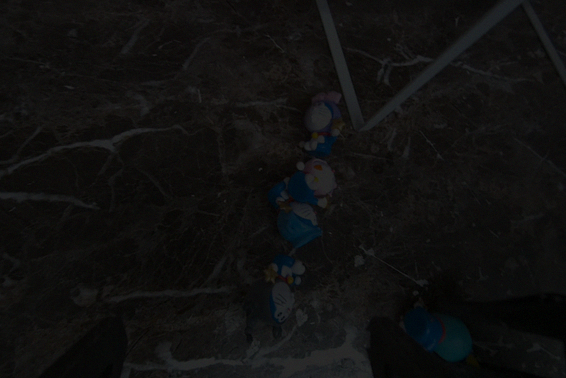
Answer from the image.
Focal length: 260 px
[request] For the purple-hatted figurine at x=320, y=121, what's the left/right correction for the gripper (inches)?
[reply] 2.4 right
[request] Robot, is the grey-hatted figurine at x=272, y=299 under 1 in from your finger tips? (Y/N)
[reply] N
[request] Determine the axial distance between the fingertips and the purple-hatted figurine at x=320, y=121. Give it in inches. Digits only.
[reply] 5.7
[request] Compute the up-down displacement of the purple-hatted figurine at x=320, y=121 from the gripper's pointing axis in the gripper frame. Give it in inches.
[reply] 1.4 up
